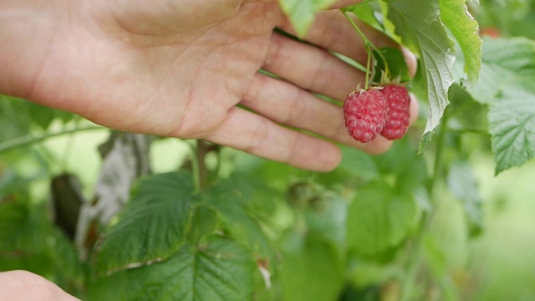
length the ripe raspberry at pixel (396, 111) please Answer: 0.02 meters.
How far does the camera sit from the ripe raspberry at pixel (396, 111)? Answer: 0.40 meters.
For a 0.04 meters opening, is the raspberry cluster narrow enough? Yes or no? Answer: Yes.
